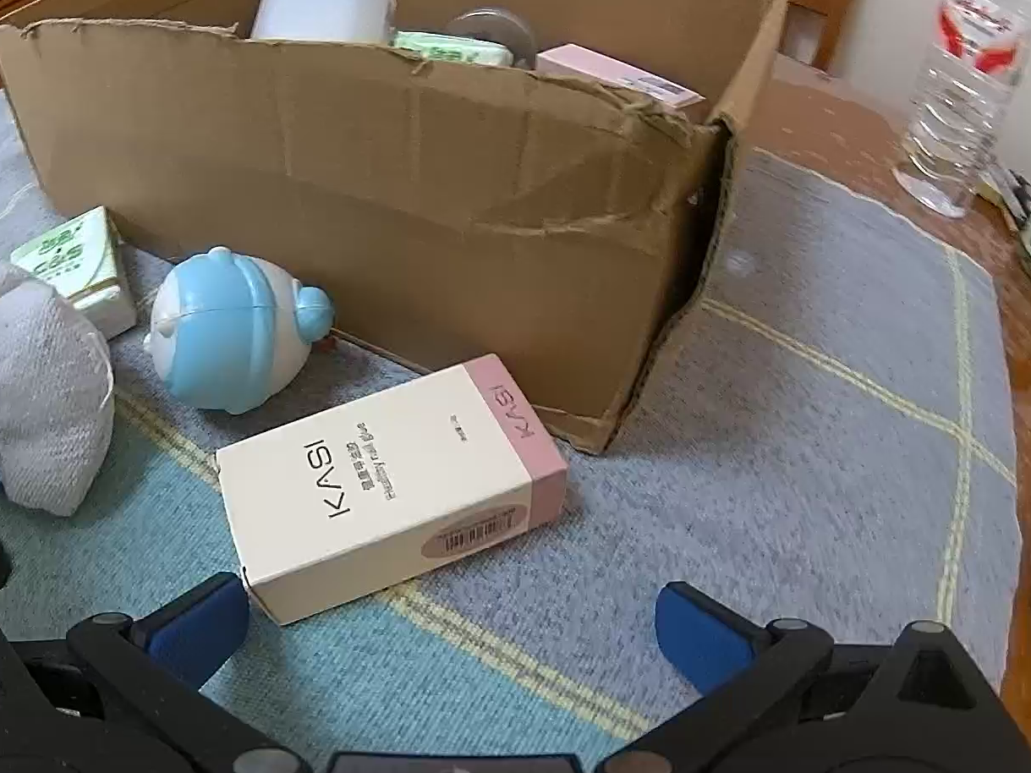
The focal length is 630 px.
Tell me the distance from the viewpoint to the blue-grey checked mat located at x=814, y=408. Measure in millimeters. 185 mm
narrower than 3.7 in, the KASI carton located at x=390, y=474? yes
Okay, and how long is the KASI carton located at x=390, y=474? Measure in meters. 0.075 m
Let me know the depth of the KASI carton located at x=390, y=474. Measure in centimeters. 14.0 cm
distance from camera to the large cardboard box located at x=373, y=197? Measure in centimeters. 13.7 cm
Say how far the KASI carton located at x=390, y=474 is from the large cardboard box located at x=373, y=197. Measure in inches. 2.5 in
